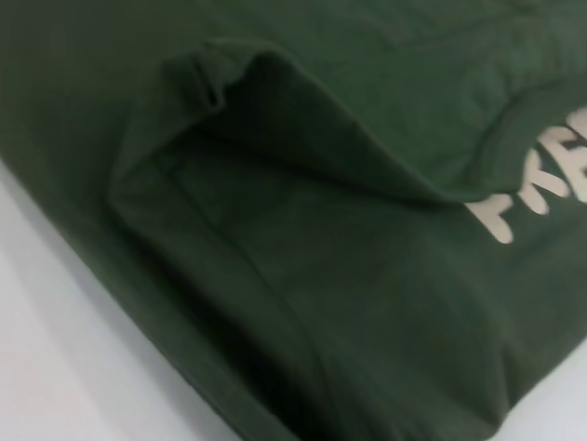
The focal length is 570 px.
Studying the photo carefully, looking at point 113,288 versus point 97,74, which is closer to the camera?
point 113,288

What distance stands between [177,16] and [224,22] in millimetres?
27

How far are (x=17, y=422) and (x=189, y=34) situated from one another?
20.2 cm

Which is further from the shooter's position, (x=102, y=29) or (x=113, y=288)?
(x=102, y=29)

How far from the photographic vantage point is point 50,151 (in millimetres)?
246

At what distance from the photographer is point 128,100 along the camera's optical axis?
269 millimetres

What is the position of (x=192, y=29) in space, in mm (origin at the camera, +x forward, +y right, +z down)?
(303, -54, -102)

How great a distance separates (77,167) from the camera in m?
0.24

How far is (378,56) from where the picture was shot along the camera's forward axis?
347 millimetres

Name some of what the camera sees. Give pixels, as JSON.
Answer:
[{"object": "lettering", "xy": [545, 184]}]

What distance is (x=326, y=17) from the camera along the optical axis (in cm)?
34.8

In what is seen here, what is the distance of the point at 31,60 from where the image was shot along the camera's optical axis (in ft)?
0.87

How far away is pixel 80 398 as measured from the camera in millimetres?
201

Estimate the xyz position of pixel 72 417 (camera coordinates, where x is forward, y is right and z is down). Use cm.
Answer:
(19.8, -7.7, 6.9)

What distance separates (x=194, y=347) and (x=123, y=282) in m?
0.04

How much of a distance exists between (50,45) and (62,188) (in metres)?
0.08

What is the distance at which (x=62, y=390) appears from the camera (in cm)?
20.1

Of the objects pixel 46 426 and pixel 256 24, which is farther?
pixel 256 24
